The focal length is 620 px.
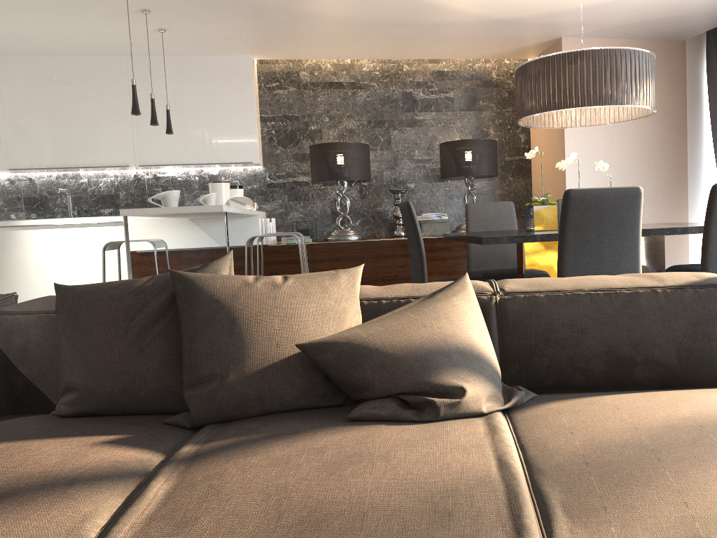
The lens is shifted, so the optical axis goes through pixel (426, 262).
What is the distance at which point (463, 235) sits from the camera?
3.47 meters

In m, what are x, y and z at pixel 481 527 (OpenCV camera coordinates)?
(0.08, 0.40, 0.92)

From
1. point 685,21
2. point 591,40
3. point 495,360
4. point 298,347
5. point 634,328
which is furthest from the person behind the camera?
point 591,40

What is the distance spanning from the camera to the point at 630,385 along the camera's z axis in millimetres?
1628

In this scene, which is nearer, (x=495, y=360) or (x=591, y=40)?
(x=495, y=360)

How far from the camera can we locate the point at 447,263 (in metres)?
6.00

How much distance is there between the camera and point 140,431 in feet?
4.31

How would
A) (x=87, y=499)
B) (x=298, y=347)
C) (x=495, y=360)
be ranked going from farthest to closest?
(x=495, y=360) > (x=298, y=347) > (x=87, y=499)

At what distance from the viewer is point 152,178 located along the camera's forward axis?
20.2 feet

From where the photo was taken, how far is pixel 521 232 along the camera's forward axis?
3558 mm

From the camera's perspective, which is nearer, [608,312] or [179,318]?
[179,318]

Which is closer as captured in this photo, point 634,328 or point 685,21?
point 634,328

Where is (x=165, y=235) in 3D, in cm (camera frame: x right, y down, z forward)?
(-235, -24, 556)

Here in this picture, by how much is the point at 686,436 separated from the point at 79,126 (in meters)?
6.09

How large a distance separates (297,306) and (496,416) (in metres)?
0.54

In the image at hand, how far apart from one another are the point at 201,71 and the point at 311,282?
5.03 m

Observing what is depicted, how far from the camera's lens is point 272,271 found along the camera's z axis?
226 inches

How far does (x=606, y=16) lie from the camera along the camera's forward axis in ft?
17.1

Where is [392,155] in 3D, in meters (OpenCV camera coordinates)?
(-0.36, -1.14, 6.55)

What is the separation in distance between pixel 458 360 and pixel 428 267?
4610mm

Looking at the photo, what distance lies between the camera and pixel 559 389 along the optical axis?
1634mm

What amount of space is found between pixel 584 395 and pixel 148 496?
0.97 meters

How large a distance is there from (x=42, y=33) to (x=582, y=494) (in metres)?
5.72
